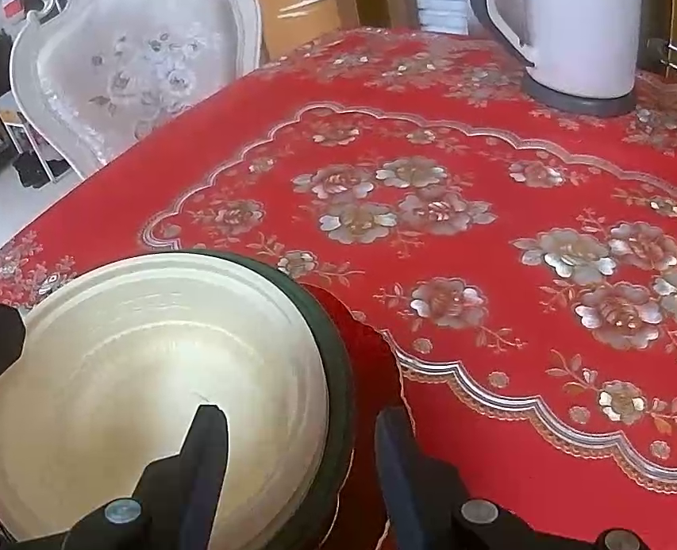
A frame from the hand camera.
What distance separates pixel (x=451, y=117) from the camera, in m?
~0.476 meters
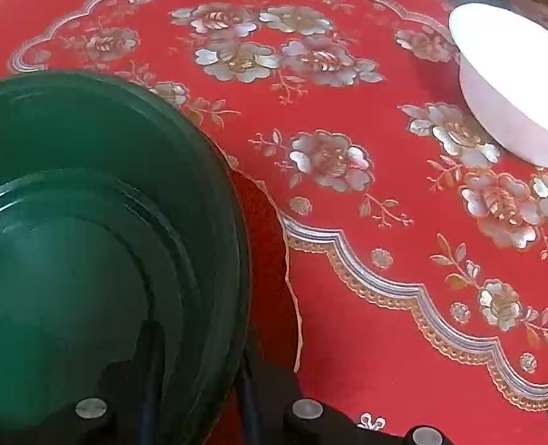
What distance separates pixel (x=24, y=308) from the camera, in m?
~0.143 meters
